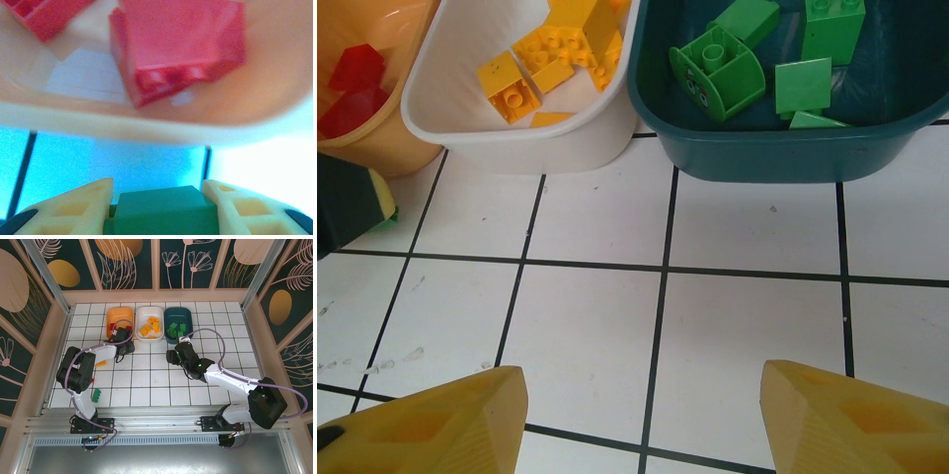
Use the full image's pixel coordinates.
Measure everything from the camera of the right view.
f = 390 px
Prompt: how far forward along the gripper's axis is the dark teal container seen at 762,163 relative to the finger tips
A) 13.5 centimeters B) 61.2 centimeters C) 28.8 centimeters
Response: A) 13.5 centimeters

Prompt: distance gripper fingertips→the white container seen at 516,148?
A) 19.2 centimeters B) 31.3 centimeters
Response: A) 19.2 centimeters

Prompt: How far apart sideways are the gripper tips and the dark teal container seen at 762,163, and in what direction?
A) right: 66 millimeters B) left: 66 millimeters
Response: A) right: 66 millimeters

